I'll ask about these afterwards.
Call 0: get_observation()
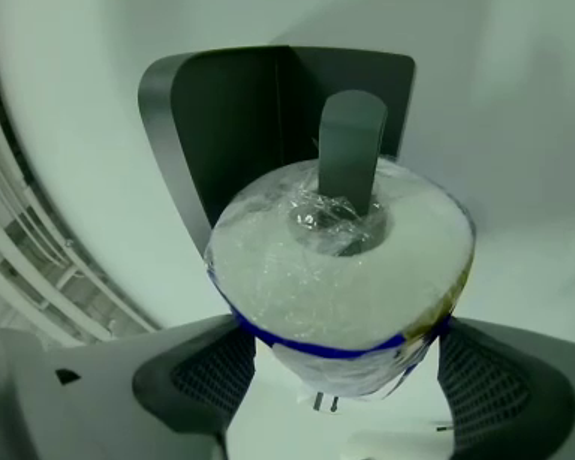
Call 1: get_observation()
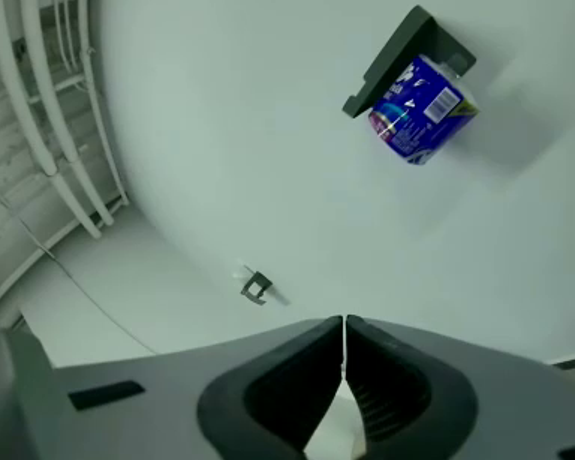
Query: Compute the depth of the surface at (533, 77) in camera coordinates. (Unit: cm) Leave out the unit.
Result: 14.2
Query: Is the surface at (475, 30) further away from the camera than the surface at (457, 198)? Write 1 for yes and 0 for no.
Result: 0
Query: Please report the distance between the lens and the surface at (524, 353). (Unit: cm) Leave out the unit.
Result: 43.7
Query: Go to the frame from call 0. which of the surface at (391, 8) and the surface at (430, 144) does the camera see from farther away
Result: surface at (430, 144)
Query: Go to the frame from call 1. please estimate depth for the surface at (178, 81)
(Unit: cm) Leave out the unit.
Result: 62.7
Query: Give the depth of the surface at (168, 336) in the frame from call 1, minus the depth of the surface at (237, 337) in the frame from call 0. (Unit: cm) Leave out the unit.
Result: 176.0
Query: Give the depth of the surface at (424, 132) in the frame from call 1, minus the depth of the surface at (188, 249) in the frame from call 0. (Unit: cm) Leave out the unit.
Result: -19.6
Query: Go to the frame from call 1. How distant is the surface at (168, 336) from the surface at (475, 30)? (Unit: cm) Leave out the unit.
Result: 240.0
